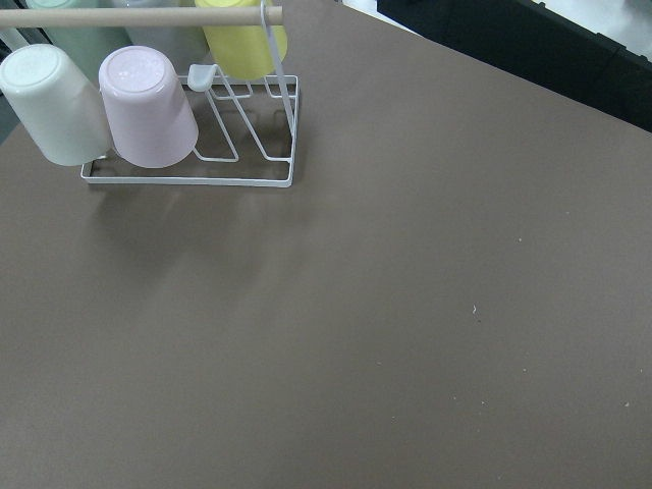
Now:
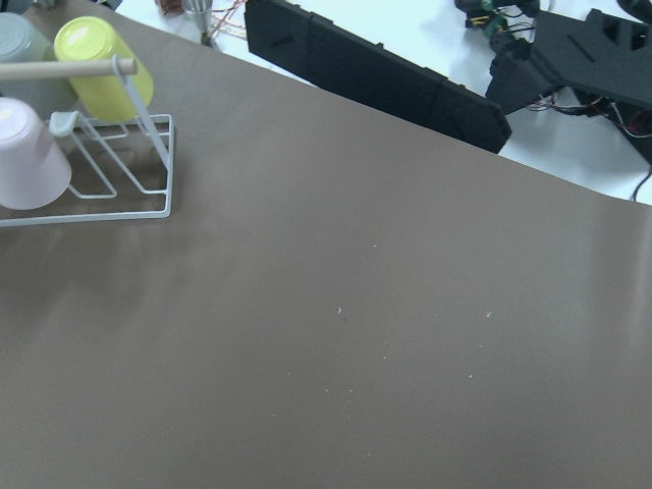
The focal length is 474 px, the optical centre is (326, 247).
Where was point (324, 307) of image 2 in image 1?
[456, 303]
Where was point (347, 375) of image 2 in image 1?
[479, 383]
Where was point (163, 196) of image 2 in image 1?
[286, 164]
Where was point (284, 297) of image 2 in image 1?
[411, 288]
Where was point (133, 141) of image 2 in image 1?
[256, 102]
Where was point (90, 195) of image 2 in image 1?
[210, 157]
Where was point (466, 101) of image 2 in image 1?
[644, 77]
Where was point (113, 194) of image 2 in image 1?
[235, 158]
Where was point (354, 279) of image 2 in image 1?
[492, 275]
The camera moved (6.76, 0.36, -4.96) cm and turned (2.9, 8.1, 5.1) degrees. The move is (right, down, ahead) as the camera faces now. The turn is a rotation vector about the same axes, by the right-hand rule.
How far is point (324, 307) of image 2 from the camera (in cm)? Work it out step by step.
In image 1: (456, 303)
Lens distortion: small
Without the rotation = (456, 303) rotated by (-2.9, -8.1, -5.1) degrees = (392, 317)
Disparity in x = 392 − 324 = 68 px
Pixels from centre = 392 − 326 = 66 px
Depth = (focal length × move right − pixels from centre × move ahead) ÷ disparity = (474 × 6.76 − 66 × (-4.96)) ÷ 68 = (3204.24 − (-327.36)) ÷ 68 = 3531.6 ÷ 68 = 51.9 cm
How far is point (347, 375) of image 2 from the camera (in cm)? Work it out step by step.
In image 1: (479, 383)
Lens distortion: small
Without the rotation = (479, 383) rotated by (-2.9, -8.1, -5.1) degrees = (422, 393)
Disparity in x = 422 − 347 = 75 px
Pixels from centre = 422 − 326 = 96 px
Depth = (focal length × move right − pixels from centre × move ahead) ÷ disparity = (474 × 6.76 − 96 × (-4.96)) ÷ 75 = (3204.24 − (-476.16)) ÷ 75 = 3680.4 ÷ 75 = 49.1 cm
